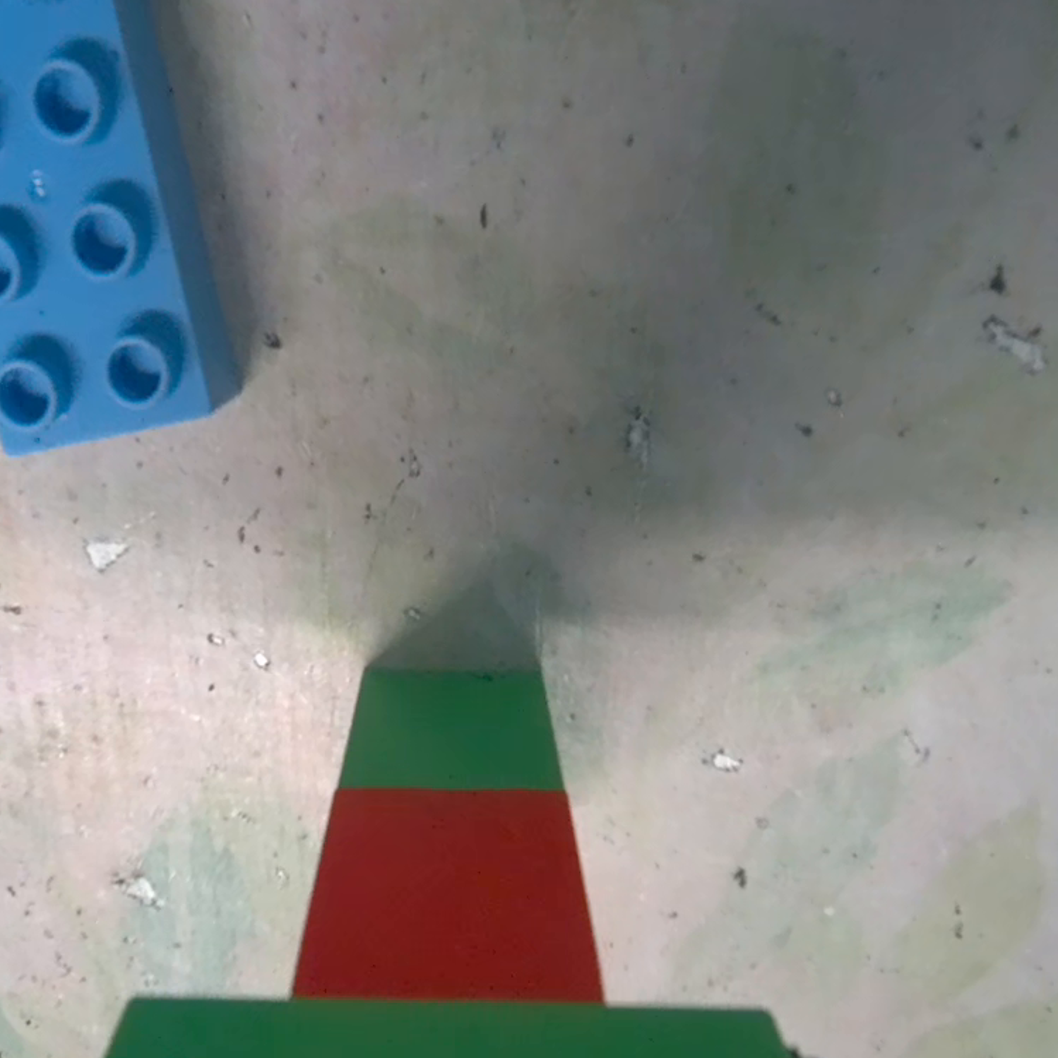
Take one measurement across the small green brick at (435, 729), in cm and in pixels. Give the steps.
Actual size ≈ 3.2 cm
Endpoints: (350, 728), (552, 731)
Size in pixels = √((552 − 350)² + (731 − 728)²) = 202 px
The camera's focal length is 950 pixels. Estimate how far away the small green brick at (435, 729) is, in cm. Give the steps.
Distance from the camera = focal length × actual size / size in pixels = 950 × 3.2 / 202 = 15.0 cm
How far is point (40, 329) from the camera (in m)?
0.137
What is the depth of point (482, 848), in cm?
12.4
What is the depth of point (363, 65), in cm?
14.3
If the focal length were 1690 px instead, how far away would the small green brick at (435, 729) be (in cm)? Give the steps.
Distance from the camera = focal length × actual size / size in pixels = 1690 × 3.2 / 202 = 26.8 cm
